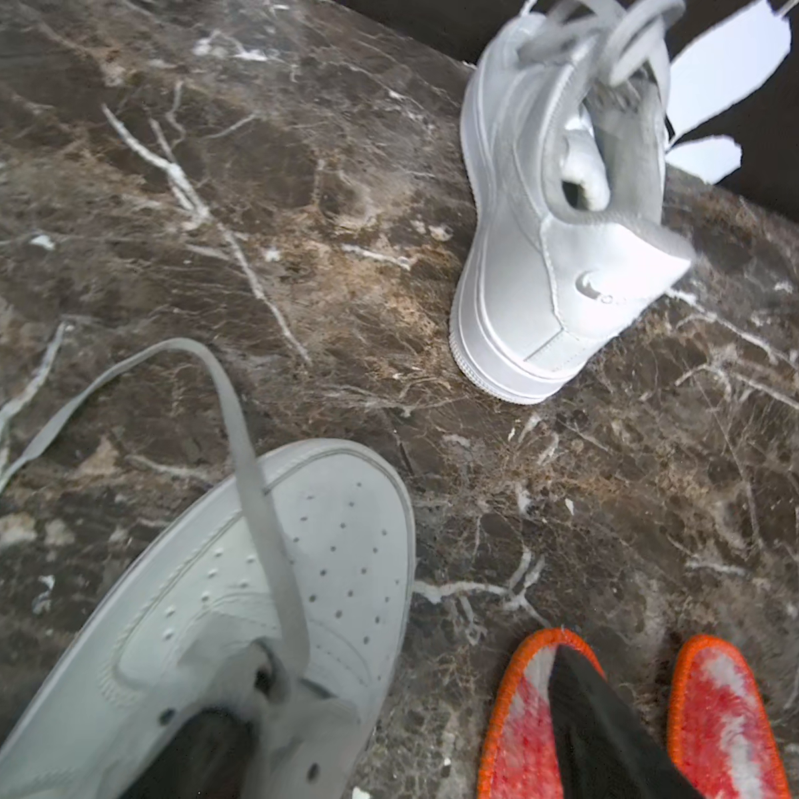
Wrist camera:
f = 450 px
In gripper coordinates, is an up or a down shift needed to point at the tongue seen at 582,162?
up
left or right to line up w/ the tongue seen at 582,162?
right
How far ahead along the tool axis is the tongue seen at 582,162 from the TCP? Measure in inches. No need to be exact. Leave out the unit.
7
